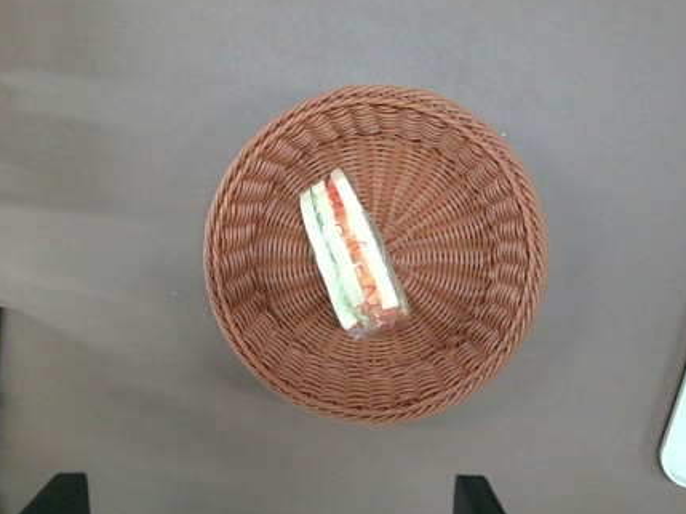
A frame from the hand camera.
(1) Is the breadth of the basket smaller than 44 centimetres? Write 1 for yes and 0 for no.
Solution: 1
